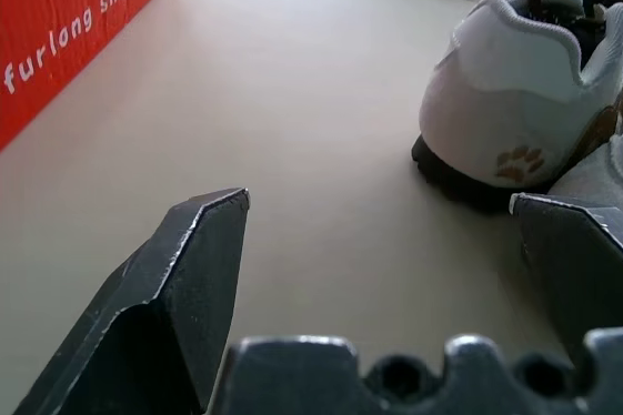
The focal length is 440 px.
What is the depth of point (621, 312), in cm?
6.8
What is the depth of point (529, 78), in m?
0.137
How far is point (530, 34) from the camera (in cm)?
13.2
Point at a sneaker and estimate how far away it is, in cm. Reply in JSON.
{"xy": [546, 72], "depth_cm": 13.5}
